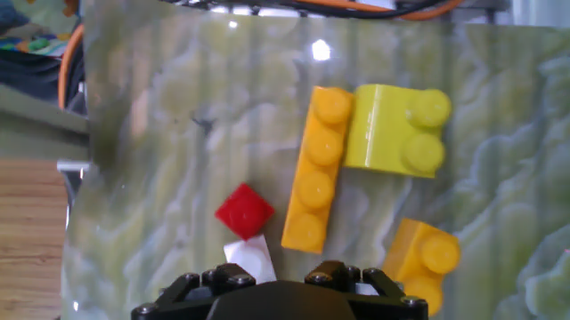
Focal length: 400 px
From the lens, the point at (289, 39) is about 33.0 centimetres away.
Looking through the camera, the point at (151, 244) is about 31.2 centimetres away.
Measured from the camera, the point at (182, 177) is 31.7 centimetres away.
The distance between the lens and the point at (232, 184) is 31.9 centimetres.
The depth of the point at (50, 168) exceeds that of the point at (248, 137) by 84.5 centimetres.
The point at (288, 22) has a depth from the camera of 33.0 centimetres.
